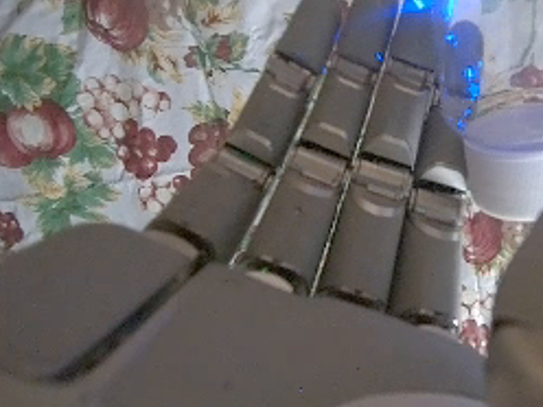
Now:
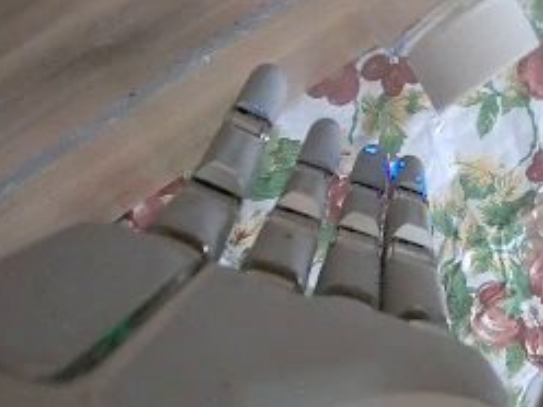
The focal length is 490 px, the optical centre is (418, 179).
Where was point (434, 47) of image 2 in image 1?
moved
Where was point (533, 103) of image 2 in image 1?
[539, 2]
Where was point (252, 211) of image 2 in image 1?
out of view
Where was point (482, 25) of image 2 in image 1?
moved
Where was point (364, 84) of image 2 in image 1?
out of view
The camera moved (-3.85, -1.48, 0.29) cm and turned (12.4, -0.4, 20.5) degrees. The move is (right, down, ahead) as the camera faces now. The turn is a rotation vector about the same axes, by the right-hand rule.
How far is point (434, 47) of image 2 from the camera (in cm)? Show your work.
In image 1: it moved, so can't triangulate
Depth by eye ≈ 13.1 cm
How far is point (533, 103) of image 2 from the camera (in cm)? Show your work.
In image 1: (539, 2)
Lens distortion: small, but non-square pixels can throw off triangulation
Depth by eye ≈ 50.2 cm
